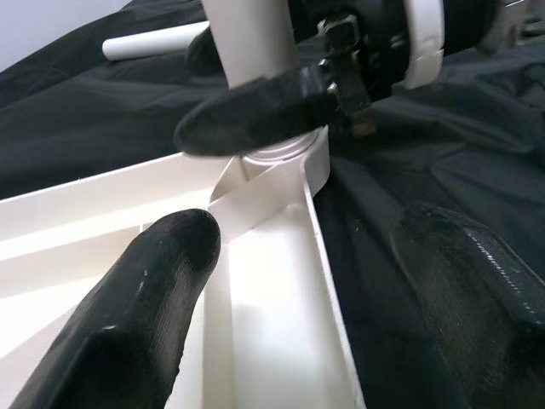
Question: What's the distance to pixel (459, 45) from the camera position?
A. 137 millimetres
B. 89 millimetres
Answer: A

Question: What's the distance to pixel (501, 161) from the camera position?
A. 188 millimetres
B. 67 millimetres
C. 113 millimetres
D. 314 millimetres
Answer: A

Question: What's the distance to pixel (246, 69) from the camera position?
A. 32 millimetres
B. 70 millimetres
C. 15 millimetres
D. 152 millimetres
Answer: D

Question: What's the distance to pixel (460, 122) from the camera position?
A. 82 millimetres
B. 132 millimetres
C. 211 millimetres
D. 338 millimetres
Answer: C

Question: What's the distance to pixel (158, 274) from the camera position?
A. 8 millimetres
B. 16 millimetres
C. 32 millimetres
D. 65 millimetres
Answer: D

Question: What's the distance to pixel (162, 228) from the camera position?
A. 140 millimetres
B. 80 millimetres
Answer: B

